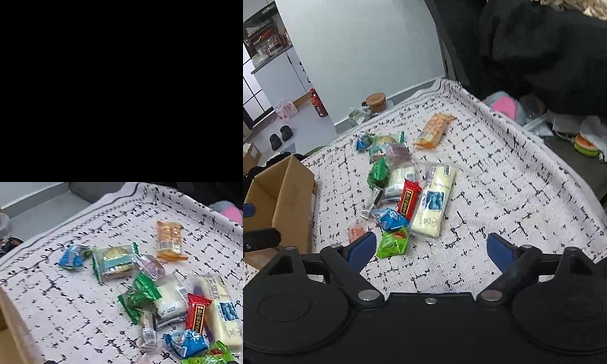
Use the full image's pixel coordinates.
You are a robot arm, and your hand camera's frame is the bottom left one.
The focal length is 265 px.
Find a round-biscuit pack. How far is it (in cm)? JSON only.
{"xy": [116, 262], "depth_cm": 39.7}
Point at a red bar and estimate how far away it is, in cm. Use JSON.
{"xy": [196, 312], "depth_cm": 34.4}
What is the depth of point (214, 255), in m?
0.456
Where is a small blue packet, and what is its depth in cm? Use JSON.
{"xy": [70, 257], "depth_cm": 39.8}
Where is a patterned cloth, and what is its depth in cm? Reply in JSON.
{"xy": [80, 319], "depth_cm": 35.9}
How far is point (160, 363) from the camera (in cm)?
32.7
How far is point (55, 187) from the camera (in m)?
1.420
